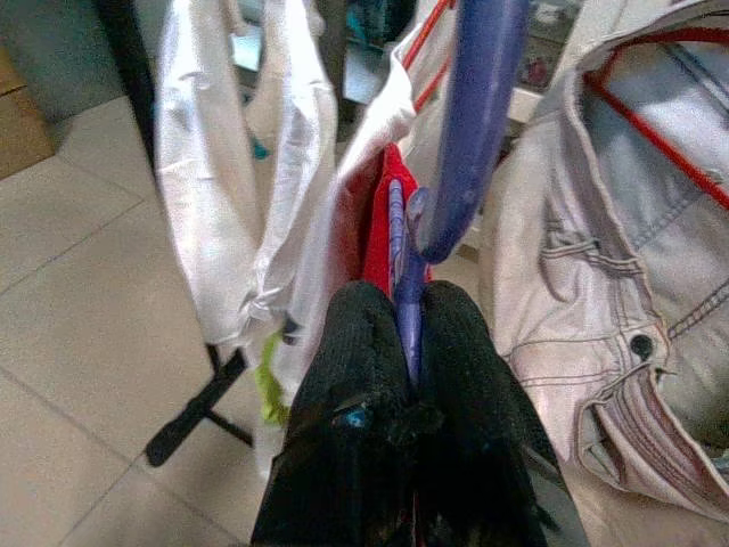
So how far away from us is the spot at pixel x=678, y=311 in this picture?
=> 31.3 centimetres.
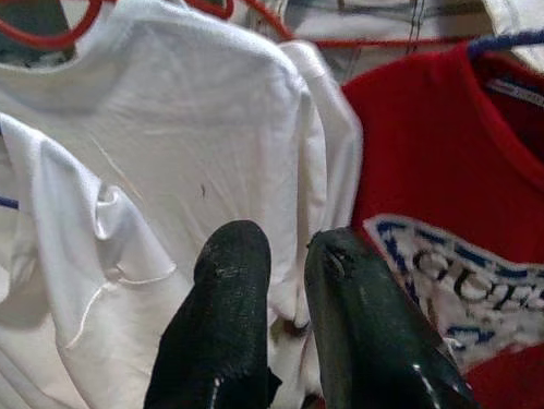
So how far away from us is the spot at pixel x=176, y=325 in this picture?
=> 6.8 centimetres.
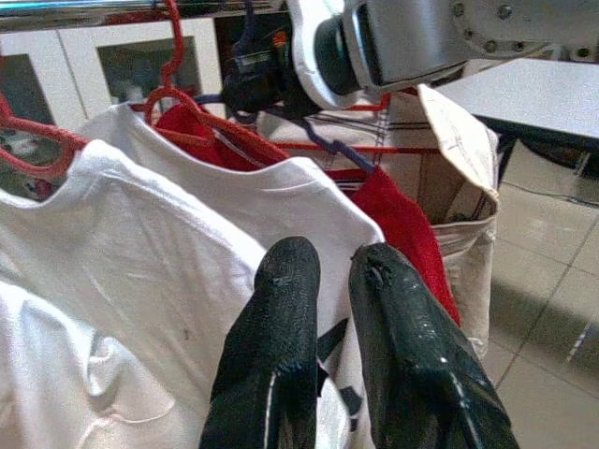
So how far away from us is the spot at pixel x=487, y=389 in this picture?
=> 5.8 centimetres.
